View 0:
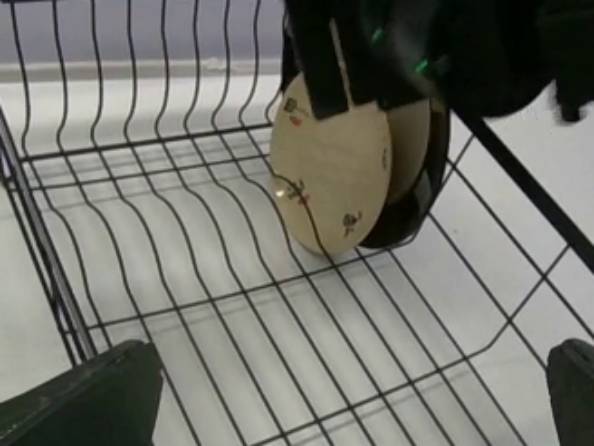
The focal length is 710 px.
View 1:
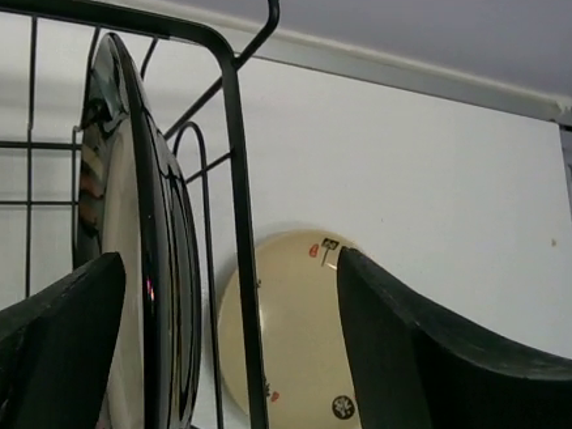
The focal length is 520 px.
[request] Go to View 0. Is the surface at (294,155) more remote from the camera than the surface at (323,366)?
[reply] yes
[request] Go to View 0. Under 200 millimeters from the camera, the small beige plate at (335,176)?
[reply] no
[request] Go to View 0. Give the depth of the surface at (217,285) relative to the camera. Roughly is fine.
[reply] The depth of the surface at (217,285) is 550 millimeters.
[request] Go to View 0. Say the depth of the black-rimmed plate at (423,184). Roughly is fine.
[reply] The black-rimmed plate at (423,184) has a depth from the camera of 495 millimeters.
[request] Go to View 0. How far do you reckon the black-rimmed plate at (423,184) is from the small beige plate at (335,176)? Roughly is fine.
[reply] The black-rimmed plate at (423,184) and the small beige plate at (335,176) are 82 millimeters apart.
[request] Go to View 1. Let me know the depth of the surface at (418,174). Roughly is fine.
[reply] The z-distance from the camera to the surface at (418,174) is 472 millimeters.
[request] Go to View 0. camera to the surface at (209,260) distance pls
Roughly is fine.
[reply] The distance between the camera and the surface at (209,260) comes out to 566 millimeters.
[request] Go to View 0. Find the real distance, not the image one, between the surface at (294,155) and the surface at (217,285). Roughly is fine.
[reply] The surface at (294,155) and the surface at (217,285) sit about 129 millimeters from each other.
